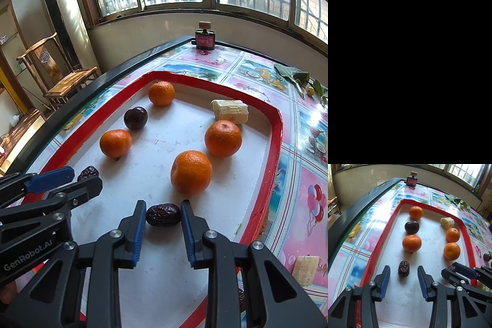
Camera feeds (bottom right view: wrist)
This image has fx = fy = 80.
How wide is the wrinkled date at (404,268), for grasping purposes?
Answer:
1.7 centimetres.
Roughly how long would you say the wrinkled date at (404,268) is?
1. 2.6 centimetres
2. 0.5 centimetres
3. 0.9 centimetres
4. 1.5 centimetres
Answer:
1. 2.6 centimetres
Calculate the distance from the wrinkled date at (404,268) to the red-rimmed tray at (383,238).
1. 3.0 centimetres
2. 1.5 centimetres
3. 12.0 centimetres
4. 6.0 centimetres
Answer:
4. 6.0 centimetres
